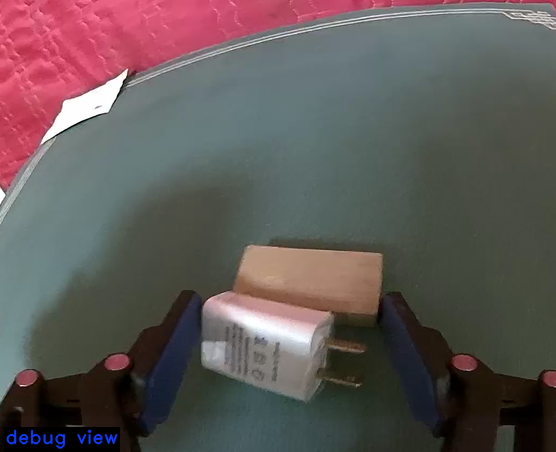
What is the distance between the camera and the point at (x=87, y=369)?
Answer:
About 14.4 cm
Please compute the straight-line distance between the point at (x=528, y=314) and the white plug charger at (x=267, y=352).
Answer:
About 10.5 cm
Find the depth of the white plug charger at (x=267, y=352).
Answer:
About 10.3 cm
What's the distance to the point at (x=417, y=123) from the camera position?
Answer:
About 18.9 cm
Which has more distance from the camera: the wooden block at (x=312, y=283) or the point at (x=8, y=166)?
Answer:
The point at (x=8, y=166)
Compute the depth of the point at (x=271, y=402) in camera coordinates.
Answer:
About 11.5 cm
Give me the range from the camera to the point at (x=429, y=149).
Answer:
About 17.3 cm
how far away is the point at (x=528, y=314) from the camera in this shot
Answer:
About 10.2 cm
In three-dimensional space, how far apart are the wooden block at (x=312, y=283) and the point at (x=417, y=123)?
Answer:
About 13.0 cm
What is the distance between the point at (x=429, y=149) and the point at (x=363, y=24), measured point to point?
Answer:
About 23.0 cm
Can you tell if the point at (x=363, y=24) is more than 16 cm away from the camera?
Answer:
Yes
